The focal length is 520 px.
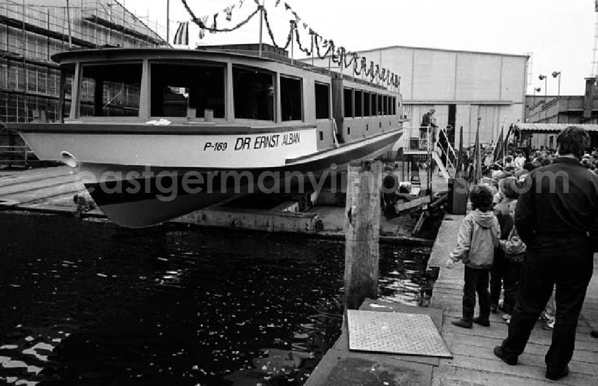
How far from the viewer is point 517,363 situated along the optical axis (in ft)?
13.3

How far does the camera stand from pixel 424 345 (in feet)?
14.4

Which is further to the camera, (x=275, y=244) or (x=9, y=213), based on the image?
(x=9, y=213)

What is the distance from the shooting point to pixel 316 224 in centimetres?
1112

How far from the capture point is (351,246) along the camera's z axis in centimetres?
586

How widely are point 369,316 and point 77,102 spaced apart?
679cm

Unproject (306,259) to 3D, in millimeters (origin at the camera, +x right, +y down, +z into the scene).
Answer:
(141, 1242, 9781)

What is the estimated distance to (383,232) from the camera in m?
11.1

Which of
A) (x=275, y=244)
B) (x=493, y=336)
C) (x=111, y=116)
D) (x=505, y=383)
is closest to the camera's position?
(x=505, y=383)

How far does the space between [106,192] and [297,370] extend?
4.73 meters

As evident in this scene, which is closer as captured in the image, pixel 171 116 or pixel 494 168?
pixel 171 116

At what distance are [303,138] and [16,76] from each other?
19.1 m

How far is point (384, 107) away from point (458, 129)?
17837 millimetres

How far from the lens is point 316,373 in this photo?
391 cm

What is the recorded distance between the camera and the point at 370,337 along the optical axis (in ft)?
14.9

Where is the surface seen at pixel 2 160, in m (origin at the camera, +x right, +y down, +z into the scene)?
(-12.88, -1.42, 22.62)

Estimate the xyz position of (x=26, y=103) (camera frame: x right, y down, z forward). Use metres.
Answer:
(-12.59, -4.13, 24.05)

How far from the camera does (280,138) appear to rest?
9.23 metres

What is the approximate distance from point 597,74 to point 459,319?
44.0 m

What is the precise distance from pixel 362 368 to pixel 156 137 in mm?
5142

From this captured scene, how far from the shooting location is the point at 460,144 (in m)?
14.8

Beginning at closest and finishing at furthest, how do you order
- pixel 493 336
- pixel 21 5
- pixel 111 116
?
pixel 493 336
pixel 111 116
pixel 21 5

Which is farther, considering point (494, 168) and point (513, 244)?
point (494, 168)
